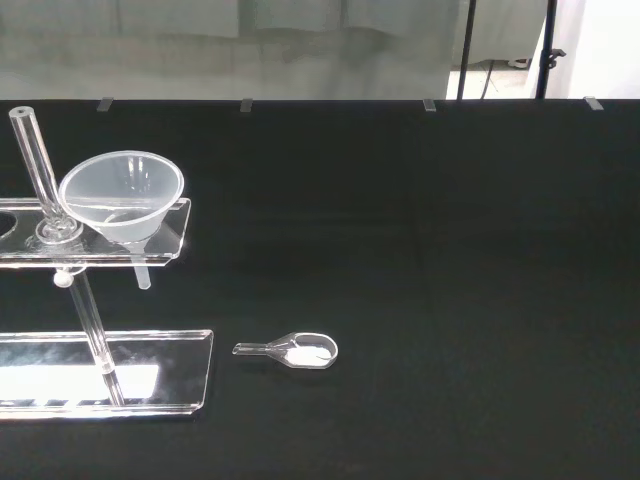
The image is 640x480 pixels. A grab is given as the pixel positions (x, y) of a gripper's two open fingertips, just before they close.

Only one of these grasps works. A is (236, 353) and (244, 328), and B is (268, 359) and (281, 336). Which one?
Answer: B

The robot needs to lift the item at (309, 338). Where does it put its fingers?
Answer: [[294, 370], [308, 324]]

